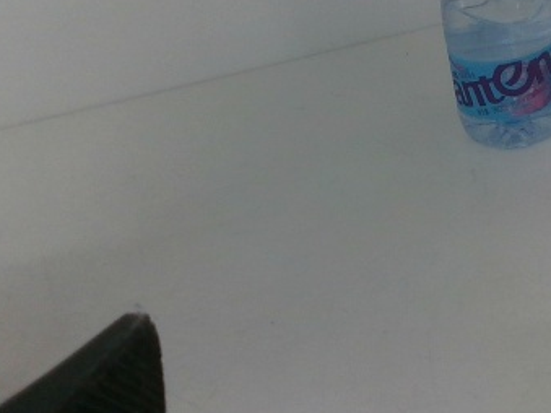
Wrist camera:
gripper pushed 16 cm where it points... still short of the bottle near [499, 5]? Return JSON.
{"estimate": true}
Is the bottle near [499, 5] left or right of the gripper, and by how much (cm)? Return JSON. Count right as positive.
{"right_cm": 7.5}
